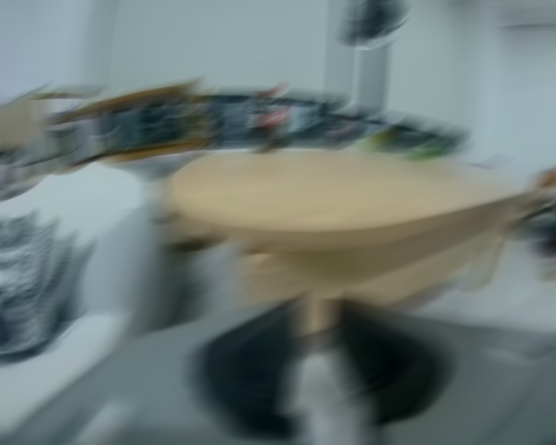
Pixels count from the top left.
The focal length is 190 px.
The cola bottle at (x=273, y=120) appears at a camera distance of 411 mm.
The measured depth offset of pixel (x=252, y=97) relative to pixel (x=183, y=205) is 984 mm.
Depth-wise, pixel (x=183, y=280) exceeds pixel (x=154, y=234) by 269 mm.
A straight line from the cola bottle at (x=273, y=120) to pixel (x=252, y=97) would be 952 mm long.
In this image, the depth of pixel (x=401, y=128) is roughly 1445 mm.
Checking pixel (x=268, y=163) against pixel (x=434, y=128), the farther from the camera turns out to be pixel (x=434, y=128).
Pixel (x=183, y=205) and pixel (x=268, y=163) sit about 189 mm from each other.
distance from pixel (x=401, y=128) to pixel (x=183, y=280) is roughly 2077 mm
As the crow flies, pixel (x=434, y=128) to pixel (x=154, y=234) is 2384 mm.
